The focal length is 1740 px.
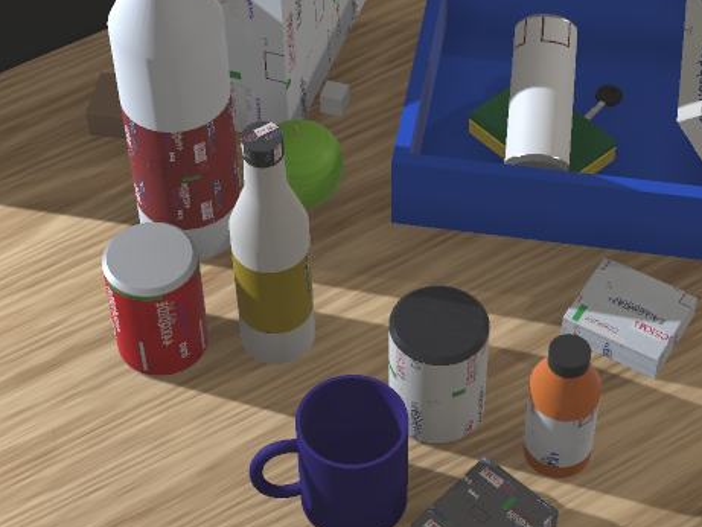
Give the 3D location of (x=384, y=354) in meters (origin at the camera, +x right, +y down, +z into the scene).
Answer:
(0.027, 0.073, 1.395)

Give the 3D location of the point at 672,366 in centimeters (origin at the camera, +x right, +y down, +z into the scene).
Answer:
(25.4, 8.1, 138.3)

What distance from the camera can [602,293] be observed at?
4.588ft

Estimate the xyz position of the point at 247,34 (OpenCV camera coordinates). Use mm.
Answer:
(-87, -192, 1457)

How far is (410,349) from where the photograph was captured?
1.26 m

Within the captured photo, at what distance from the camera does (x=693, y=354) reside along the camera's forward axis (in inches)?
54.73

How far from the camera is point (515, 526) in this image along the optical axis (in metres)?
1.26

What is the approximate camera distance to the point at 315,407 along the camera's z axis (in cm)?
126.8

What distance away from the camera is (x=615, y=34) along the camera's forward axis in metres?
1.61

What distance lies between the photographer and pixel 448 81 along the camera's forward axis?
1588 mm

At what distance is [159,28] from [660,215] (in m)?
0.44

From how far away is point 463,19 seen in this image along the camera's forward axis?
1.62 meters

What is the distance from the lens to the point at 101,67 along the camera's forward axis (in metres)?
1.61
